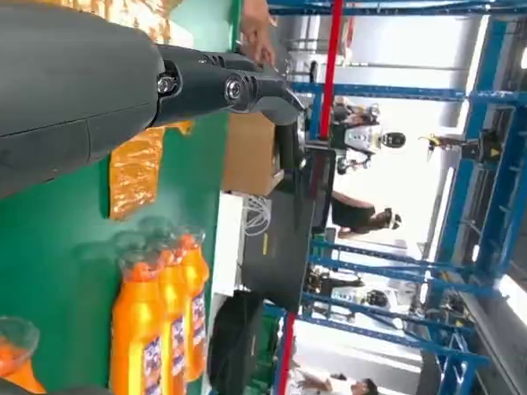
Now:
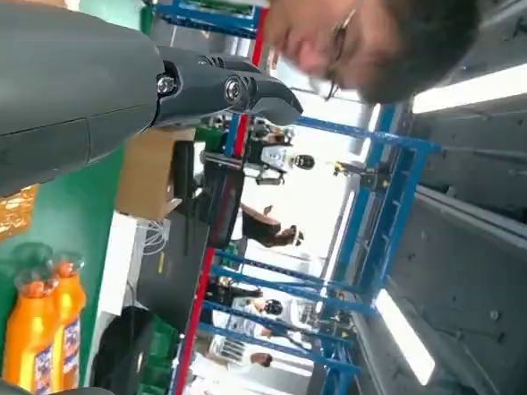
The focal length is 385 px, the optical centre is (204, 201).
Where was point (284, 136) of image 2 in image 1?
[369, 115]
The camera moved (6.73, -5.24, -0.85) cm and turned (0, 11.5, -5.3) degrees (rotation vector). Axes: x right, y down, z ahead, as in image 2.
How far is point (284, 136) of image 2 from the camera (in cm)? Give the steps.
Same point in image 1: (369, 115)
Lens distortion: small
Corrected for the turn = (369, 115) rotated by (0, -11.5, 5.3) degrees = (290, 132)
Parallax in x = 290 − 284 = 6 px, too small to triangulate
Estimated depth ≈ 398.5 cm
